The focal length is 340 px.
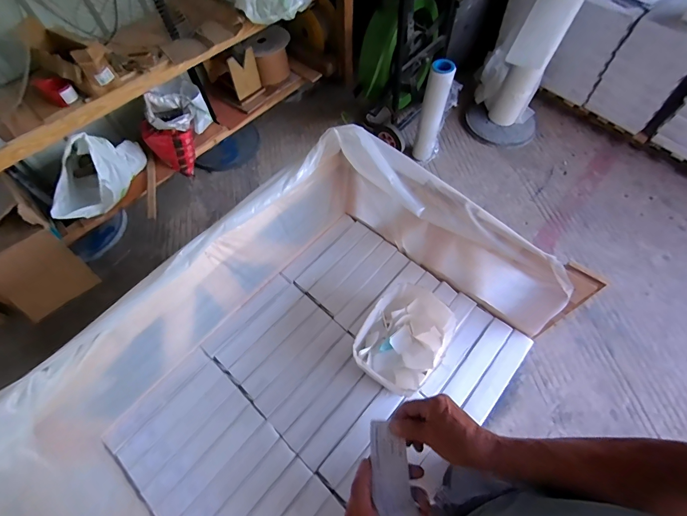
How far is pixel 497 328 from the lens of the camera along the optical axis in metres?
0.996

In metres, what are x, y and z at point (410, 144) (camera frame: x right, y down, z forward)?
(0.418, -0.702, 2.108)

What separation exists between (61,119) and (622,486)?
170.4cm

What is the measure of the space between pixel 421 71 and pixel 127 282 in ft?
6.435

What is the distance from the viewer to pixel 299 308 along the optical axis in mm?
1062

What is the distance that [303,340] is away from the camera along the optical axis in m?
1.018

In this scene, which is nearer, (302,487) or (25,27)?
(302,487)

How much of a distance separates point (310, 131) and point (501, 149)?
3.828ft

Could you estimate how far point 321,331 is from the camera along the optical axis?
102.0cm

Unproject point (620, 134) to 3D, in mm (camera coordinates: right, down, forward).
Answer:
(1697, -755, 2080)

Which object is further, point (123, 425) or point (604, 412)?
point (604, 412)

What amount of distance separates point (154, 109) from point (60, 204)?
590 mm

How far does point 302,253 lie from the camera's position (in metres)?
1.164

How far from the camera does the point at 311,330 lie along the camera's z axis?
1.028m

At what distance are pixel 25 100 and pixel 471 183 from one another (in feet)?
6.572

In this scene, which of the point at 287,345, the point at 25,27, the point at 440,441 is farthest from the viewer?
the point at 25,27

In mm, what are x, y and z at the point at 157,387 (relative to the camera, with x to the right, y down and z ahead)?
(-509, 352, 927)

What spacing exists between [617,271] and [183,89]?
2372 mm

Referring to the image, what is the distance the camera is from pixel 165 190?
1757mm

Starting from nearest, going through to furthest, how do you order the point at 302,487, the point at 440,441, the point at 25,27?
the point at 440,441, the point at 302,487, the point at 25,27

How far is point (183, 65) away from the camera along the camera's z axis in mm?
1419

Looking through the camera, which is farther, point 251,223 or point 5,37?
point 5,37

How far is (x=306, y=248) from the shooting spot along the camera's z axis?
1.161m
